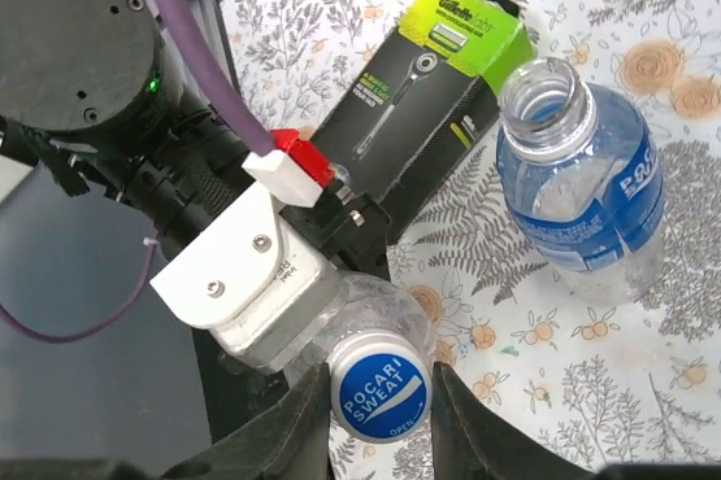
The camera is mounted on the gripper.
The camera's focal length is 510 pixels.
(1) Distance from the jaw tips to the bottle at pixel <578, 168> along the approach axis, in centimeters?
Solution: 7.6
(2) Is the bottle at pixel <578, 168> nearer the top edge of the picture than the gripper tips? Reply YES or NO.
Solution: YES
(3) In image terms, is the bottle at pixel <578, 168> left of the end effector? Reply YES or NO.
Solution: NO
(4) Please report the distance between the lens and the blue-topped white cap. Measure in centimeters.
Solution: 14.0
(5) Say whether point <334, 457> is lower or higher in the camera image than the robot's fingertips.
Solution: lower
